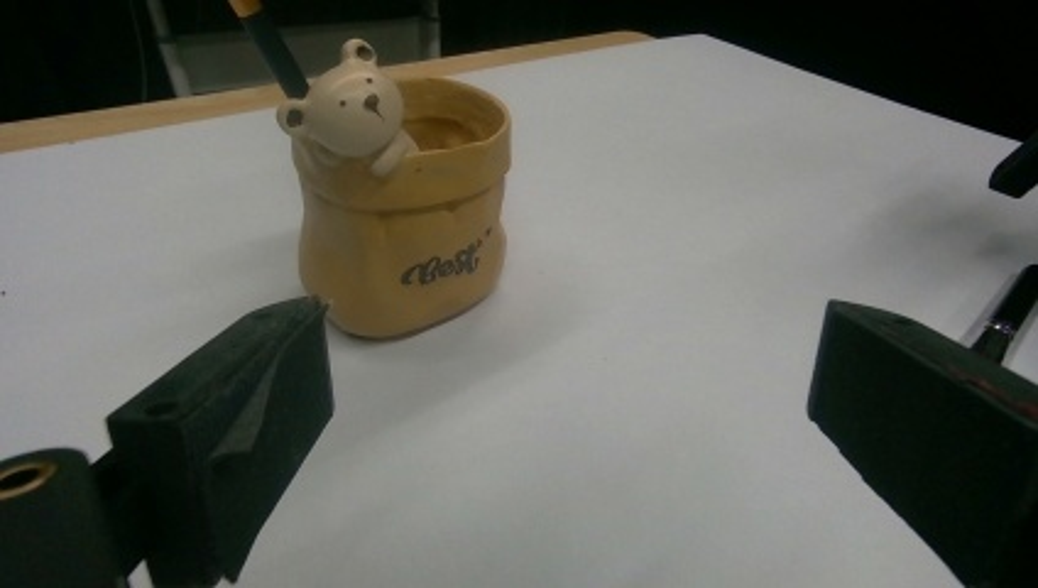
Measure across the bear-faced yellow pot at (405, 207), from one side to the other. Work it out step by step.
Real size ≈ 7.1 cm
Edges: (302, 189), (503, 189)
Apparent size = 503 − 302 = 201 px
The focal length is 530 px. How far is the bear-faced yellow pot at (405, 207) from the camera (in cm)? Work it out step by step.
Depth = focal length × real size ÷ apparent size = 530 × 7.1 ÷ 201 = 18.7 cm
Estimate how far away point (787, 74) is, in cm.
52.3
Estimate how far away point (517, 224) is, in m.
0.28
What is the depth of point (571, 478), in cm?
17.2
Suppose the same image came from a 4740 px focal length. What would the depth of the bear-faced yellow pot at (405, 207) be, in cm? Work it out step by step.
Depth = focal length × real size ÷ apparent size = 4740 × 7.1 ÷ 201 = 167.4 cm
